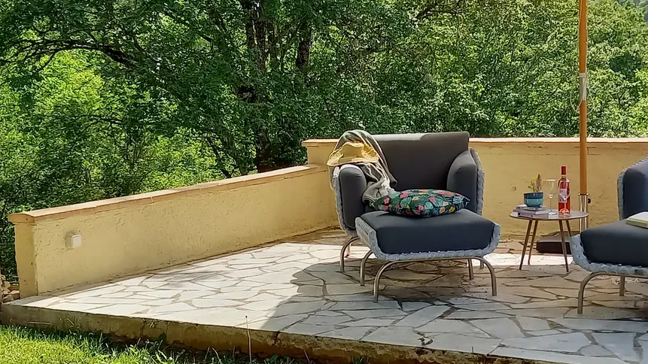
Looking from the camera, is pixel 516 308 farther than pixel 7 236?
No

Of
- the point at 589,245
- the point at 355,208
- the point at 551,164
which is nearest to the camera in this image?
the point at 589,245

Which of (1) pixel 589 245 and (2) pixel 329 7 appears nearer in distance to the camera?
(1) pixel 589 245

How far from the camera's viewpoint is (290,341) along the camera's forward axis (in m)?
4.30

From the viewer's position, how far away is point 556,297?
15.8 ft

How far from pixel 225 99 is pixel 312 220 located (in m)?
4.15

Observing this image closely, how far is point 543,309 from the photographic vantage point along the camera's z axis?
4569mm

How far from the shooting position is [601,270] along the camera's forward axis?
424 centimetres

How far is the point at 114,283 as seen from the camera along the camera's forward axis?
18.9 ft

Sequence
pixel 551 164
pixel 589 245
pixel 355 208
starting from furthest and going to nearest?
pixel 551 164 → pixel 355 208 → pixel 589 245

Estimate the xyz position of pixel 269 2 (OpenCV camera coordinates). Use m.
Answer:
(-0.72, -2.39, 10.91)

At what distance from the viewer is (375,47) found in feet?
40.2

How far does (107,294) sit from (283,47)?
755 centimetres

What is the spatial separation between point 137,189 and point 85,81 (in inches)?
80.6

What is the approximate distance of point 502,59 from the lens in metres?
13.0

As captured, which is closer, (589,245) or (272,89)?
(589,245)

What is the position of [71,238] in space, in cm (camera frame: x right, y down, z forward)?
(-169, 37, 561)

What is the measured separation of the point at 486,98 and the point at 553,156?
6302 millimetres

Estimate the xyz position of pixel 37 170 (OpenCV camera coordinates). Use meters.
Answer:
(-4.64, -0.20, 13.50)

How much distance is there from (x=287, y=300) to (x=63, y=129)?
8.73 m

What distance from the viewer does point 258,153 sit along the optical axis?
39.8 ft

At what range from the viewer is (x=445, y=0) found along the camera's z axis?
13.1 metres

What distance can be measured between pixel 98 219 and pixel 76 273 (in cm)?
39
